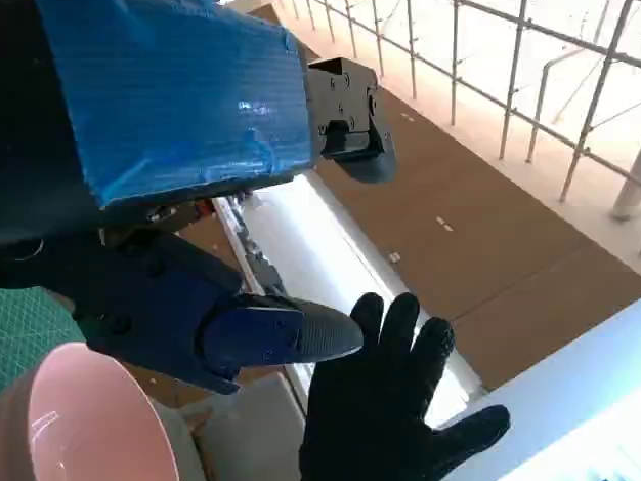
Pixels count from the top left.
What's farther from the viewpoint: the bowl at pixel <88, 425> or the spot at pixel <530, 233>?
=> The spot at pixel <530, 233>
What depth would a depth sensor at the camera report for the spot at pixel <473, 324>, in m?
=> 1.82 metres
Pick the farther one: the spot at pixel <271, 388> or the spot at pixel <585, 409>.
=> The spot at pixel <271, 388>
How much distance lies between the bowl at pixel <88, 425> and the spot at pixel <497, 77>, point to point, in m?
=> 3.33 metres
